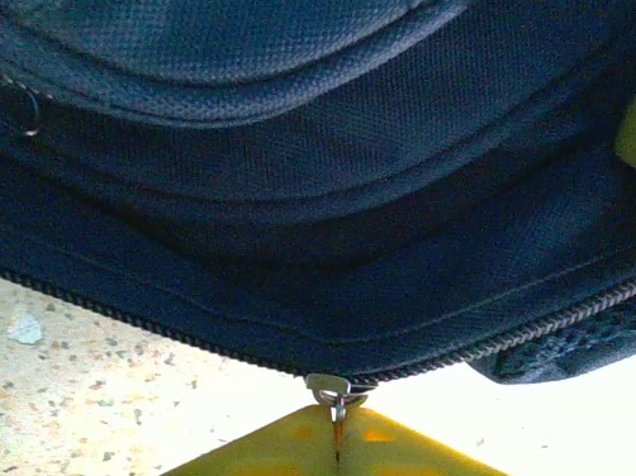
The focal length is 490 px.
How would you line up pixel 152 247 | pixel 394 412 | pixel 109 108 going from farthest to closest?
pixel 394 412 > pixel 152 247 > pixel 109 108

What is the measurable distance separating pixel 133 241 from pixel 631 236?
0.104 meters

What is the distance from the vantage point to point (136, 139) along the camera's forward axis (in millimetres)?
111

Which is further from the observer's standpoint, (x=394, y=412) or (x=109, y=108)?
(x=394, y=412)

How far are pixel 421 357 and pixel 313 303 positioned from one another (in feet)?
0.105

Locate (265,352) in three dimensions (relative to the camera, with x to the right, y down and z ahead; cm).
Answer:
(-1.1, 2.5, 10.6)

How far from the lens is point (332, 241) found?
125 millimetres

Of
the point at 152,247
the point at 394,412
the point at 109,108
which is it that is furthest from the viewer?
the point at 394,412

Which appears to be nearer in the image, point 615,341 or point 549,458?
point 615,341

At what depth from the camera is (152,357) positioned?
133 millimetres

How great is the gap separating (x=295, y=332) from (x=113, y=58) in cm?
6.5

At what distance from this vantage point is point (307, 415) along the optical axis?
0.274 ft

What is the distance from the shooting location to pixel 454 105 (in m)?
0.116

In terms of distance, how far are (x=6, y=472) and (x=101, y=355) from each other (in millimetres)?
40

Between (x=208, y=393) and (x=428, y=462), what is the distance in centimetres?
8.4

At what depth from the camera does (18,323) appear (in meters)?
0.126

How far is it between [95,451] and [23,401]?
2.3cm

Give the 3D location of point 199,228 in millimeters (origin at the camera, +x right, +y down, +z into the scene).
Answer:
(-28, -2, 119)

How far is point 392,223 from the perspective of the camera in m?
0.124

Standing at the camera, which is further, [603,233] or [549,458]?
[549,458]

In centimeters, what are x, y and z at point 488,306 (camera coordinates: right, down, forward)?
(3.4, 1.4, 9.6)

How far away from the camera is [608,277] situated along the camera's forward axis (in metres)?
0.089

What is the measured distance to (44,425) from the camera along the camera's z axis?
0.427 ft
